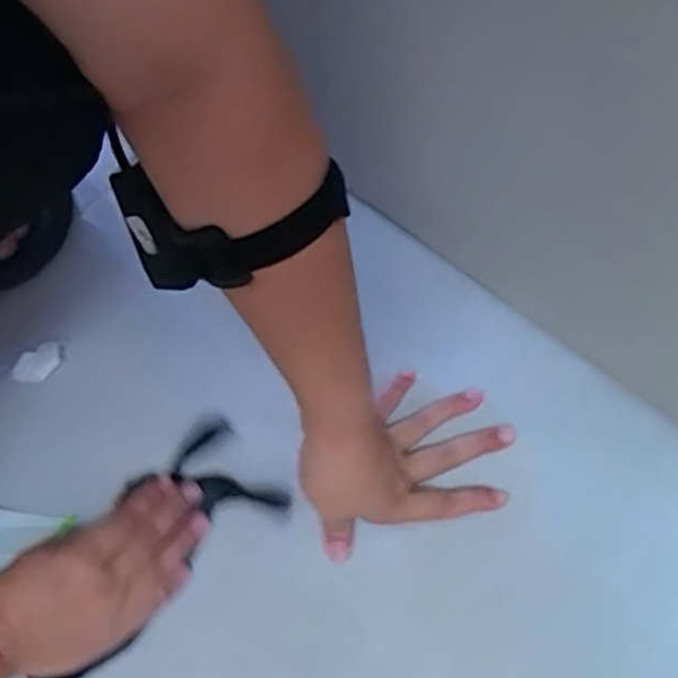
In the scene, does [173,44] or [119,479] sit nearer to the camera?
[173,44]

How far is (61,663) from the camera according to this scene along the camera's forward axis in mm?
427

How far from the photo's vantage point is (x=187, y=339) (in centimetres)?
54.3

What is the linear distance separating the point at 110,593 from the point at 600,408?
0.34m

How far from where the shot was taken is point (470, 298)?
554mm

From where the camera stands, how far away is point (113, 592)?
43.4 centimetres

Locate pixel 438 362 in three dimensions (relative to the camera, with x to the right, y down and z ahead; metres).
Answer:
(0.074, 0.018, 0.562)

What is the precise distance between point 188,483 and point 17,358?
0.533 feet

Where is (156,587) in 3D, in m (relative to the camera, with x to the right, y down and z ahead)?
(-0.113, 0.153, 0.451)

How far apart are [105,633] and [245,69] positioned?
326 mm

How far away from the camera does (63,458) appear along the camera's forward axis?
1.722ft

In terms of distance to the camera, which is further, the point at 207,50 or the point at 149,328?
the point at 149,328

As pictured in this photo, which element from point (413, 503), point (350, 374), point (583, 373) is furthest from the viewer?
point (583, 373)

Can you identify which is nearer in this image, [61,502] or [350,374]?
[350,374]

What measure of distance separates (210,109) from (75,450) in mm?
313

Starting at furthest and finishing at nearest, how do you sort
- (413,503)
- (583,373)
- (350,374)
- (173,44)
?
(583,373) > (413,503) > (350,374) > (173,44)

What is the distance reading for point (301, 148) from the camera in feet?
1.08

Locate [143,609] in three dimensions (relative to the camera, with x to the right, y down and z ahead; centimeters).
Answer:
(-11.9, 16.5, 44.5)

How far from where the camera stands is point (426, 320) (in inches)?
22.40

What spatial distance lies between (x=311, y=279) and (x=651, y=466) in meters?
0.28

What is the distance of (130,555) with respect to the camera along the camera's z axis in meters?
0.44

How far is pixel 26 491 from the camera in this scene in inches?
20.02

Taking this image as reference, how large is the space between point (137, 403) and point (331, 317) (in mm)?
229
